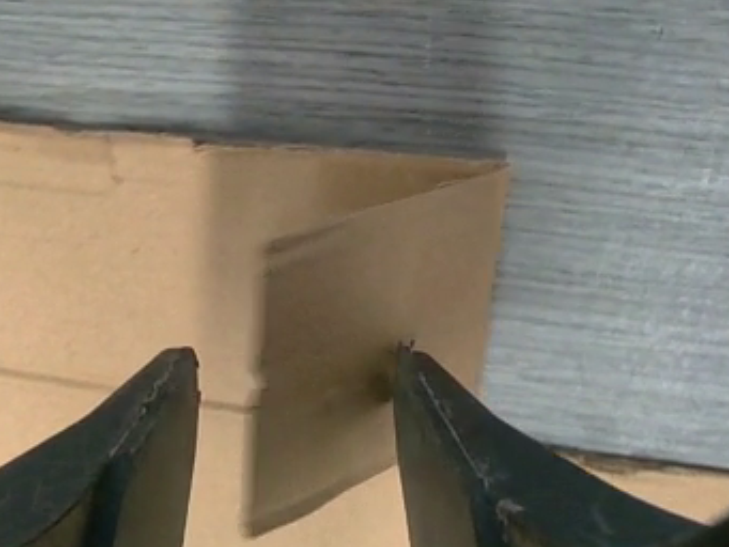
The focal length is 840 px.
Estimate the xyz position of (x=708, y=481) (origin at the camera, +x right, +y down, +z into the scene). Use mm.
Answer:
(69, 42, 174)

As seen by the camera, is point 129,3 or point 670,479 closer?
point 129,3

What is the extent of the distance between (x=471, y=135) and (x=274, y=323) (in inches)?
2.04

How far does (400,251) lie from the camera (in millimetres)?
144

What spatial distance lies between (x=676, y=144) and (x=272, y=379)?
0.267ft

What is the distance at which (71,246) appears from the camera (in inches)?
6.80

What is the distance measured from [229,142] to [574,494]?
0.101m

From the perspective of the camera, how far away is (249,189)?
163mm

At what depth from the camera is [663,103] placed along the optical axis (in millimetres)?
148

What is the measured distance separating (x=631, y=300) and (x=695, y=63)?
0.044 metres

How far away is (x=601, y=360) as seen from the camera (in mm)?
167

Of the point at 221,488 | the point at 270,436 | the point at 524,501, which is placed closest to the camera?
the point at 524,501

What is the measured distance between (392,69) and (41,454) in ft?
0.300

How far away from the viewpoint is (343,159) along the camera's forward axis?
0.159 metres

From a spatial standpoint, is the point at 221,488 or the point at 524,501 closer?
the point at 524,501

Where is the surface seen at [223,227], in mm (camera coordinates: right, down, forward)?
(-28, -9, 167)

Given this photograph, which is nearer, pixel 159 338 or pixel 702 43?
pixel 702 43

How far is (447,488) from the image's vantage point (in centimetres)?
9.5

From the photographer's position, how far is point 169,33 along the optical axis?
154mm

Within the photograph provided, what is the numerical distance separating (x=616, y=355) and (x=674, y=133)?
44mm

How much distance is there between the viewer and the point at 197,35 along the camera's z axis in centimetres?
15.4

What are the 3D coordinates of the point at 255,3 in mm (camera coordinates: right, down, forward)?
(-20, -49, 150)

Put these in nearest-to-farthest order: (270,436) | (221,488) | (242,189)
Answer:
(270,436) → (242,189) → (221,488)
